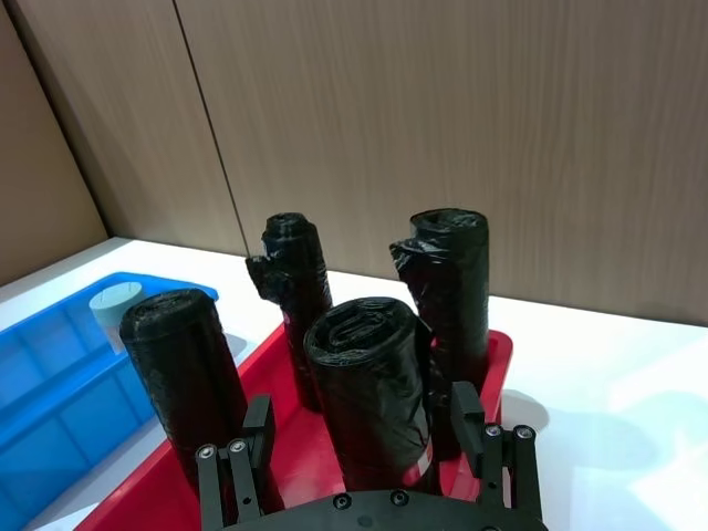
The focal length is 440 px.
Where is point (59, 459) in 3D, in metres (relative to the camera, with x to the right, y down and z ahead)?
(-0.214, 0.141, 0.315)

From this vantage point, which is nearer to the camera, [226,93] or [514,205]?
[514,205]

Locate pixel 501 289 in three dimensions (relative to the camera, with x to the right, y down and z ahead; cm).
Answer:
(16.0, 2.5, 46.7)

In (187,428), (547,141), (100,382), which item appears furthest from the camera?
(547,141)

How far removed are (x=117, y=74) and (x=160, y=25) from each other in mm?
134

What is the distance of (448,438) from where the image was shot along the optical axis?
28.1 centimetres

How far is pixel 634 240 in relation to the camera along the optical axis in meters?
0.373

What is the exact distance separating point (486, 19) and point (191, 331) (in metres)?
0.331

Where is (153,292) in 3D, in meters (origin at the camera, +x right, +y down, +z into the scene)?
(-0.215, 0.029, 0.468)

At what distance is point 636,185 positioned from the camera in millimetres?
352

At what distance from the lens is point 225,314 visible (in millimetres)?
524

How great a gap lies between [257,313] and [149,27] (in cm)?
39.4

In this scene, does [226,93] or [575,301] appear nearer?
[575,301]

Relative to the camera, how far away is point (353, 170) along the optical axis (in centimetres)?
49.1

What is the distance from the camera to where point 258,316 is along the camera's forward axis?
0.509m

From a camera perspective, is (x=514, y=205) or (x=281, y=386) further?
(x=514, y=205)

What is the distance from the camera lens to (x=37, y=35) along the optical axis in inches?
26.69

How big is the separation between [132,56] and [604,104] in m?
0.587

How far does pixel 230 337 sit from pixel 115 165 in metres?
0.452

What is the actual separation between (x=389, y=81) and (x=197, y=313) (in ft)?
1.028

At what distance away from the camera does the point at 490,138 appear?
0.396 meters

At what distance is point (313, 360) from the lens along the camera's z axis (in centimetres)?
16.3

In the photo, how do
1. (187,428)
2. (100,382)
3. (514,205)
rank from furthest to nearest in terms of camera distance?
(514,205), (100,382), (187,428)
